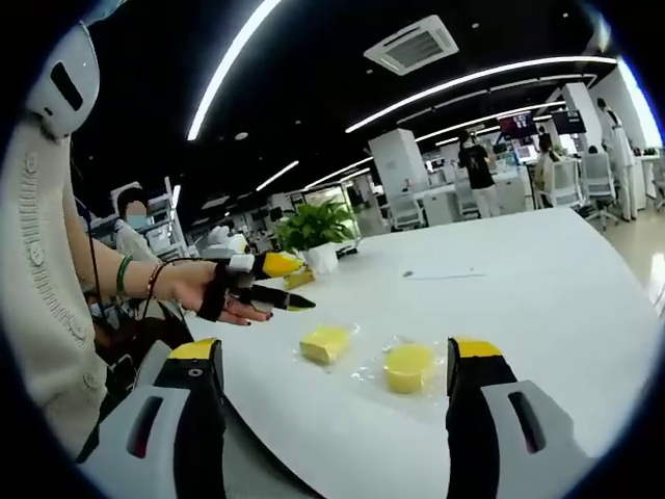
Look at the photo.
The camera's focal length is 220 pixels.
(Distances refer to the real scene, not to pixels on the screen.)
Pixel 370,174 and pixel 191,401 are 19.2 feet apart.
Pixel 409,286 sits 1.9 feet from the camera.
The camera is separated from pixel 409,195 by 11.2 feet.
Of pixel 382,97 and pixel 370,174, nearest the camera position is pixel 382,97.
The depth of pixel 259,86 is 6.9 feet.
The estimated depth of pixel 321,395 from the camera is 1.0 feet.
